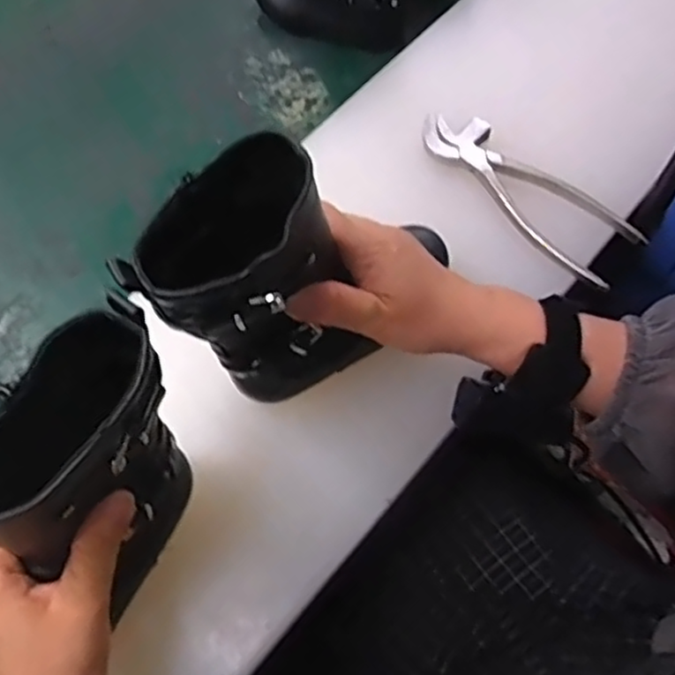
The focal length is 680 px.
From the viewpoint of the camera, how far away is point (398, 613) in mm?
551

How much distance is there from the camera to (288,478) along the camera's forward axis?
0.446m

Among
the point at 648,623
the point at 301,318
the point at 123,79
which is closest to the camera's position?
the point at 301,318

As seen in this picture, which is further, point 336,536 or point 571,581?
point 571,581

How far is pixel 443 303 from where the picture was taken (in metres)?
0.393

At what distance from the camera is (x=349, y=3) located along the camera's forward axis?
628 mm

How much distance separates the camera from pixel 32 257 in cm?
58.2

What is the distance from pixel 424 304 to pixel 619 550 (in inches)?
12.15

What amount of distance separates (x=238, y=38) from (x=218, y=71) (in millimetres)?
48

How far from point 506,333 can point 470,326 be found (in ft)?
0.071

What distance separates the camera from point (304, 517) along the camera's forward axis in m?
0.442

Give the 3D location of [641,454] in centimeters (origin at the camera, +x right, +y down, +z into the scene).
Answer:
(17.2, 6.6, 40.3)

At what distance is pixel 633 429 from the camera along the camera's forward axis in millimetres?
402

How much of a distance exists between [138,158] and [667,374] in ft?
1.565

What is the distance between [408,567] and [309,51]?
19.50 inches

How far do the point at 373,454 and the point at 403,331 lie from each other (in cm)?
9.9

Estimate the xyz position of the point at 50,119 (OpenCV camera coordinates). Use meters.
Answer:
(-0.281, -0.213, 0.645)

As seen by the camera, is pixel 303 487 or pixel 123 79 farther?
pixel 123 79

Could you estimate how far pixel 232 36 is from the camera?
0.704m

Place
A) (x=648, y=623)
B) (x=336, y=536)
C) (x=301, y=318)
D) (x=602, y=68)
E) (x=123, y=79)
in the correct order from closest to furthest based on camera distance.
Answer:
(x=301, y=318) → (x=336, y=536) → (x=648, y=623) → (x=123, y=79) → (x=602, y=68)

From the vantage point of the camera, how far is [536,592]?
0.524m

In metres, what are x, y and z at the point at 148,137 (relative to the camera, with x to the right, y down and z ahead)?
(-0.182, -0.193, 0.640)

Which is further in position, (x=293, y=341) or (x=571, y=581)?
(x=571, y=581)
